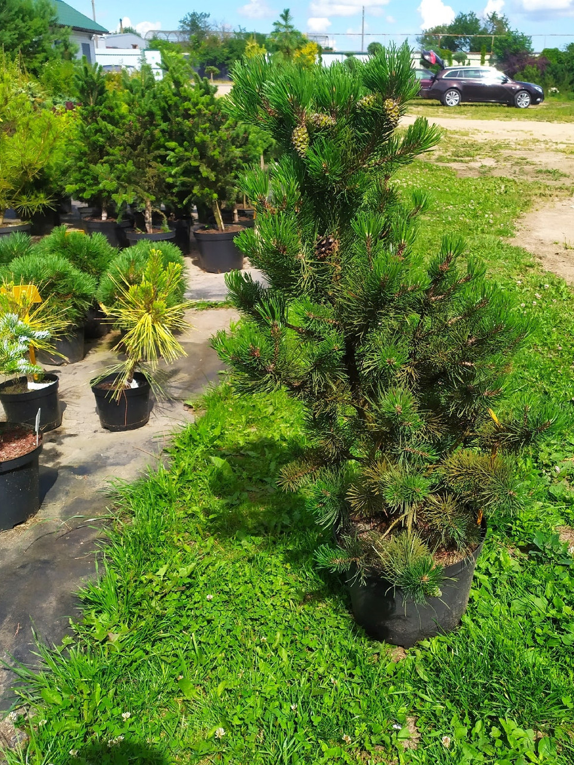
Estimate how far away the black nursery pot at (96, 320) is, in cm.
574.6
